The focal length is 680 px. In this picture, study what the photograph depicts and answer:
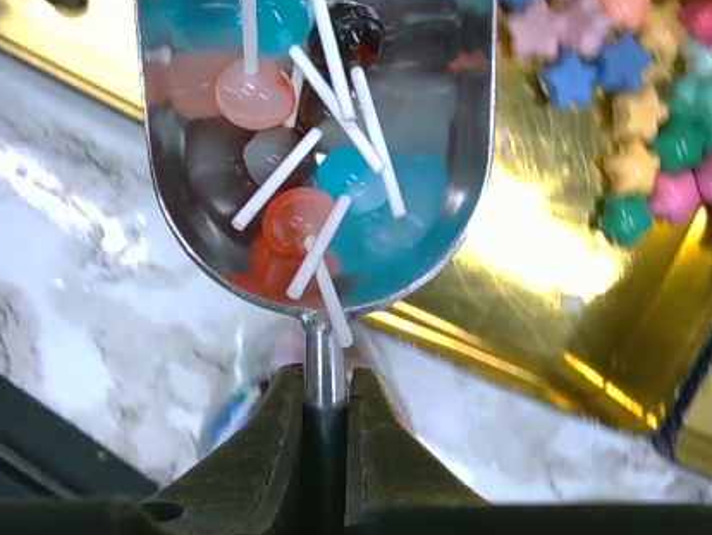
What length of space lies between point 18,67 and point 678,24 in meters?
0.266

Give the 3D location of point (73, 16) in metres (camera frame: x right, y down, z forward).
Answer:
(-0.110, -0.098, 0.266)

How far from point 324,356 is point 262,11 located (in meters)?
0.060

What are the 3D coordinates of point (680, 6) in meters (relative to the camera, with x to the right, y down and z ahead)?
(0.132, -0.106, 0.275)

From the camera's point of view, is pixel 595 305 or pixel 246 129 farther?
pixel 595 305

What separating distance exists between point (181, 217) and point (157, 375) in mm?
200

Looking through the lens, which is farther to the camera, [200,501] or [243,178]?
[243,178]

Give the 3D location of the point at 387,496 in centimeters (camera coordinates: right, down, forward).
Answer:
(0.4, 2.7, 7.8)

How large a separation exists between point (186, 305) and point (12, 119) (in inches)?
4.02

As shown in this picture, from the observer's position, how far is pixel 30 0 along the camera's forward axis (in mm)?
263

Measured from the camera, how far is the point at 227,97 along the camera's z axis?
118 millimetres

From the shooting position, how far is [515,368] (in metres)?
0.306

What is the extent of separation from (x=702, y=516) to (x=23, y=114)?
0.295 metres

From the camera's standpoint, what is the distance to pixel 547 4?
0.896 feet

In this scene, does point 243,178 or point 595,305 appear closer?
point 243,178

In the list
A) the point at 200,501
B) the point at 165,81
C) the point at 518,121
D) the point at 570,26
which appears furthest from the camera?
the point at 518,121

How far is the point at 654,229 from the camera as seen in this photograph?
11.92 inches

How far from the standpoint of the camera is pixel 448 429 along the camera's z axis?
316 millimetres

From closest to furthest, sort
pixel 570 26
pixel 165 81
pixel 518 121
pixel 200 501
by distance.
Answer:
pixel 200 501 → pixel 165 81 → pixel 570 26 → pixel 518 121

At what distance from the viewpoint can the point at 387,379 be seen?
0.309m

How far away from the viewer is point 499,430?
12.55 inches

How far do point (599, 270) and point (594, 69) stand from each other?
88 millimetres

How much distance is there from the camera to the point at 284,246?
0.117m
